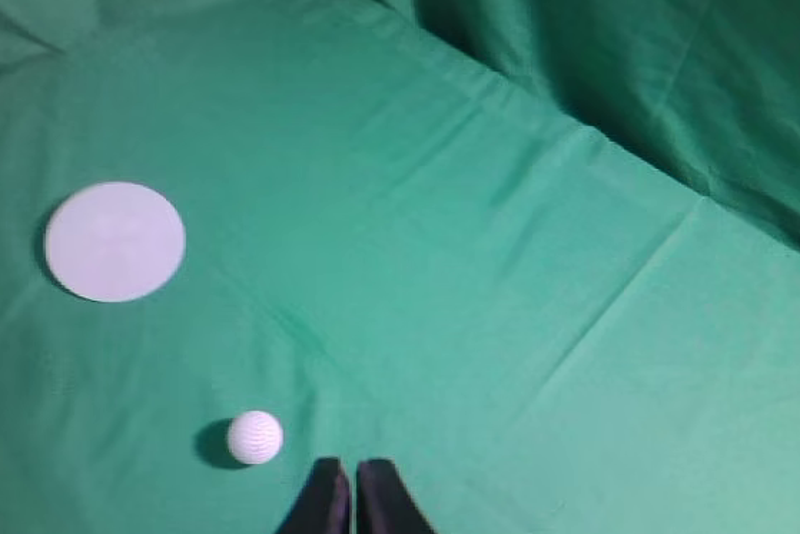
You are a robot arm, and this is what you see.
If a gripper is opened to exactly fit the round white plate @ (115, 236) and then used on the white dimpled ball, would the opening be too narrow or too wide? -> too wide
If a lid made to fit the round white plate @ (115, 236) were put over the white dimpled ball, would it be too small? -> no
